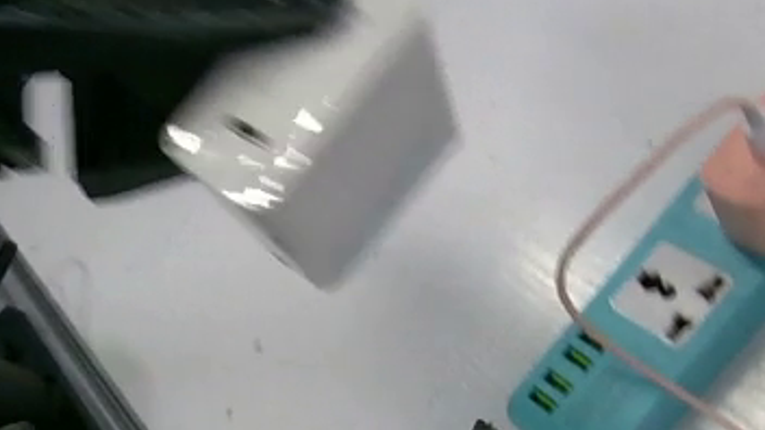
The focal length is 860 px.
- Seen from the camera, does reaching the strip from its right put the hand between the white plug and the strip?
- no
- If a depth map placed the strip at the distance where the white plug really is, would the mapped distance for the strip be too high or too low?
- too low
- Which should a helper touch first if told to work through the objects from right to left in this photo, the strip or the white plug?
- the strip
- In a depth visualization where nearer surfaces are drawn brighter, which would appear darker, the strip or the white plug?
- the strip
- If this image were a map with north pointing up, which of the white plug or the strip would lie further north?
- the white plug
